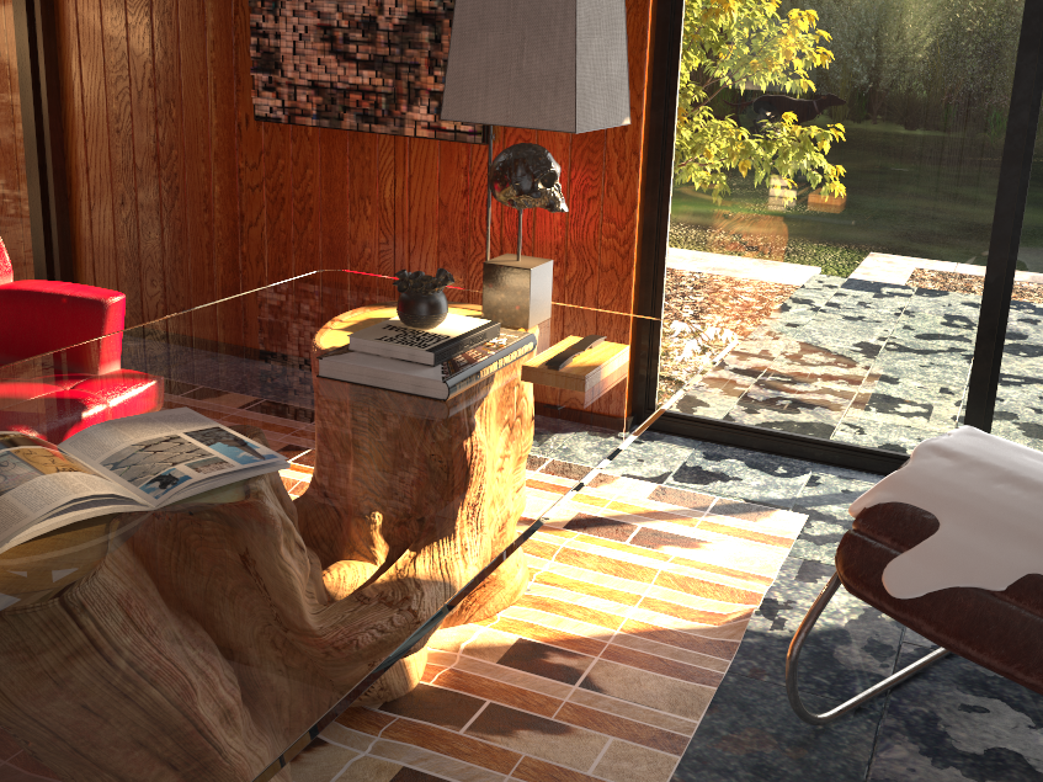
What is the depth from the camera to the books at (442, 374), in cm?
217.7
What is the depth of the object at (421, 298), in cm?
217.3
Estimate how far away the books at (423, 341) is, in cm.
217.7
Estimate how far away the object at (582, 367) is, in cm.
218.8
